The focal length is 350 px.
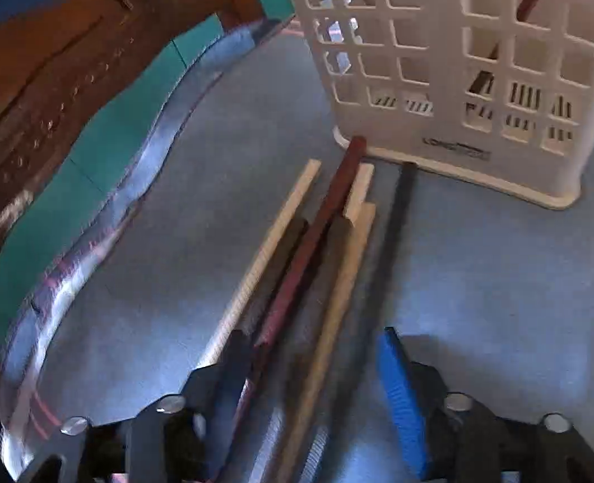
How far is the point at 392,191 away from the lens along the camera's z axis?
0.158 m

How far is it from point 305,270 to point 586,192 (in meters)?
0.144

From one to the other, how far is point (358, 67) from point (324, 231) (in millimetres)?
70

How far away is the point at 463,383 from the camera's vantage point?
0.346ft

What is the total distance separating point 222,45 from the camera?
0.868 feet

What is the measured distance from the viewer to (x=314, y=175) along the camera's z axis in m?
0.174

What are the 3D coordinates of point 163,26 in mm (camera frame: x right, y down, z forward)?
(-100, -159, 205)

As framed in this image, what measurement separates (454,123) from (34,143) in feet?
0.722

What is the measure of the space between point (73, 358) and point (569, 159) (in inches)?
9.89

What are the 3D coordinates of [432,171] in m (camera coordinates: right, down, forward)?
(0.063, -0.033, 0.150)

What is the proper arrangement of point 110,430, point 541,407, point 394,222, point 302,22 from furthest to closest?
point 394,222, point 302,22, point 541,407, point 110,430

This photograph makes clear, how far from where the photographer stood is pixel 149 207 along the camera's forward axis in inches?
7.62

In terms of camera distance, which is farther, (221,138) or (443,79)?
(221,138)

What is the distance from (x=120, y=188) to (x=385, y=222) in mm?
183

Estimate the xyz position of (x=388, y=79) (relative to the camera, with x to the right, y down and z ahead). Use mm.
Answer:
(34, -63, 119)

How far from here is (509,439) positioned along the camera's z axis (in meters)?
0.061

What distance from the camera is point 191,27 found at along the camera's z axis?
225 mm

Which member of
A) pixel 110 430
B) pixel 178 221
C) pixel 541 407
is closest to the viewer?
pixel 110 430

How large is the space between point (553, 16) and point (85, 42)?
0.242 meters

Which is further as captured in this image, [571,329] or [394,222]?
[394,222]

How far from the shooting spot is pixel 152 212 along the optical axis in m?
0.191

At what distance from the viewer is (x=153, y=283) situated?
0.548 feet
